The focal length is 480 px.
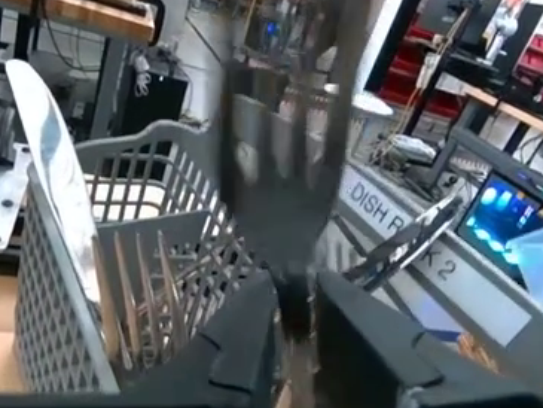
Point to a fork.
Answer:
[280, 174]

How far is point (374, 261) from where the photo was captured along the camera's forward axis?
0.165m

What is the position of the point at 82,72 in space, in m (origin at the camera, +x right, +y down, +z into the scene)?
(-1.061, -0.737, 2.658)

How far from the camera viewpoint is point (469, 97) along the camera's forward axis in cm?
345.2

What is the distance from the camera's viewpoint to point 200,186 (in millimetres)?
285

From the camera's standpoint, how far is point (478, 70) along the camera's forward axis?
3562 millimetres

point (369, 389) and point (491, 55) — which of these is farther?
point (491, 55)

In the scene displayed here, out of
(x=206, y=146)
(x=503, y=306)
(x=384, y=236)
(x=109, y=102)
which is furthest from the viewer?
(x=109, y=102)

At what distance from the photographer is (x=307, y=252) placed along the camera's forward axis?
0.107 meters

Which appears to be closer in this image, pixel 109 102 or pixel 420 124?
pixel 109 102

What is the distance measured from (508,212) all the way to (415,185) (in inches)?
34.07

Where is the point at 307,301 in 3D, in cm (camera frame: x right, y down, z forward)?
(0.7, 2.1, 10.3)

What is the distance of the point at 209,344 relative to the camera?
6.9 centimetres

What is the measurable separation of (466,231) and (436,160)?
0.829 meters

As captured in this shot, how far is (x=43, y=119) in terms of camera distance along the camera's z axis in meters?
0.228

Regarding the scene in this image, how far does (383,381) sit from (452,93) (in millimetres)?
3952

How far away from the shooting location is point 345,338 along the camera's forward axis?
0.265 ft
